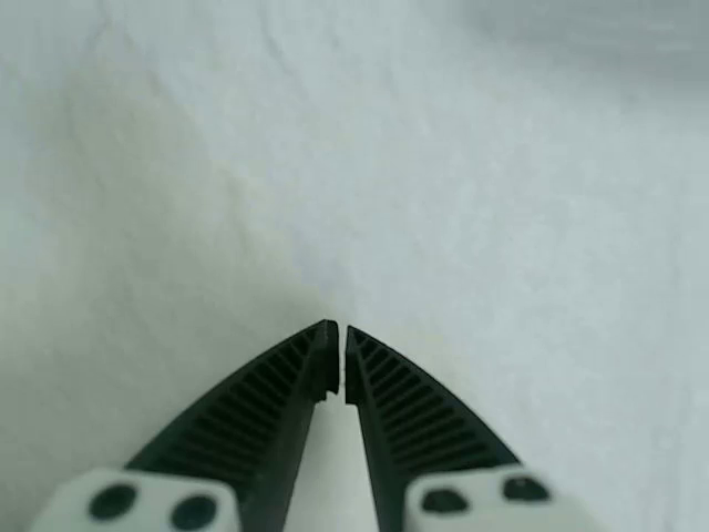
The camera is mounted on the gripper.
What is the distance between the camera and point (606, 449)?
5.4 inches
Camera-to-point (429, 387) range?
4.0 inches
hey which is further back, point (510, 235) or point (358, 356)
point (510, 235)
